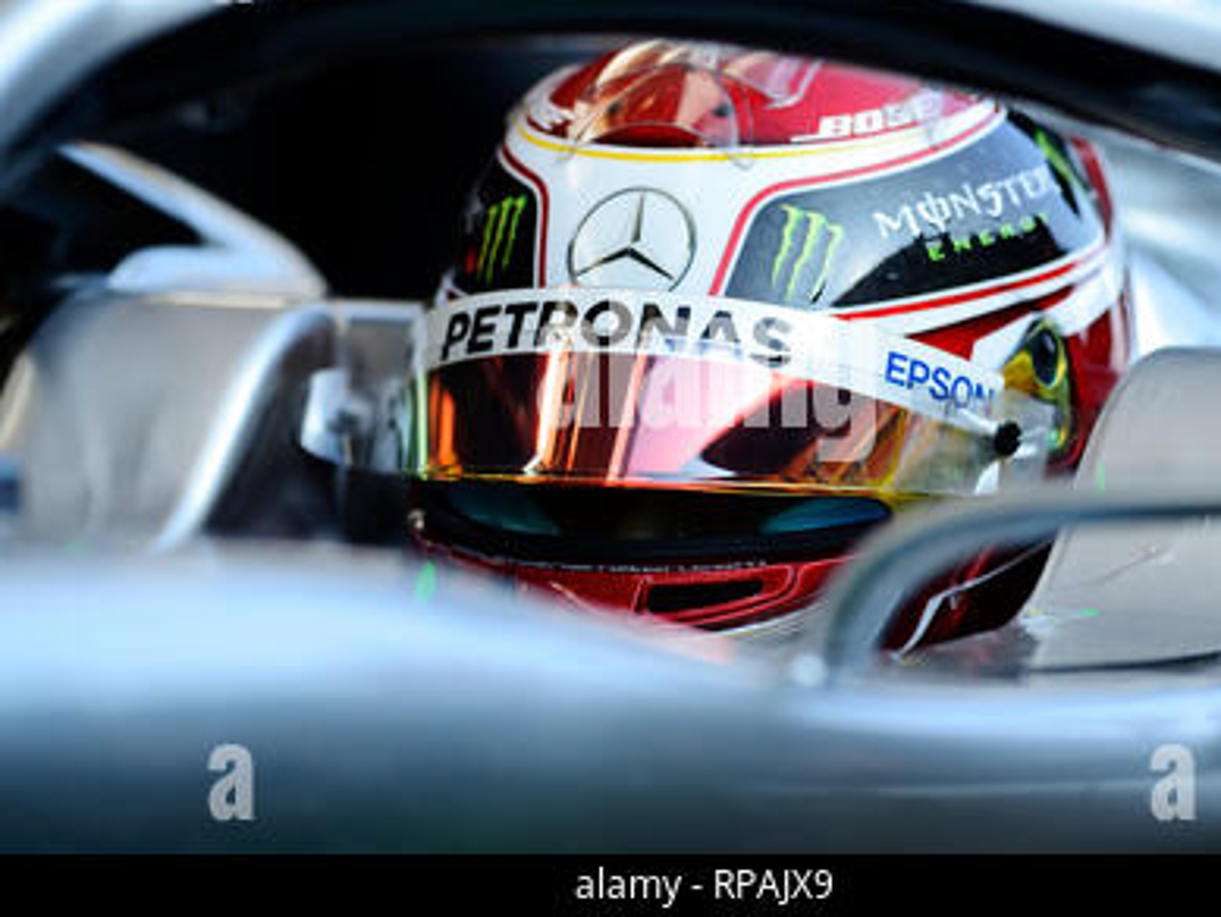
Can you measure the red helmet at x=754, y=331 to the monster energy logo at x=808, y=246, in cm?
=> 4.6 cm
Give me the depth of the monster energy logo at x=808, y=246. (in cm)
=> 102.4 cm
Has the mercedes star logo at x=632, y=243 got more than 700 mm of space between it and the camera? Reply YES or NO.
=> YES
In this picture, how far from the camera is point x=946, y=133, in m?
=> 1.085 m
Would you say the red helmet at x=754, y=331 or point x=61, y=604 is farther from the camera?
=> The red helmet at x=754, y=331
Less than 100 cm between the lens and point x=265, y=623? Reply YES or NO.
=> YES
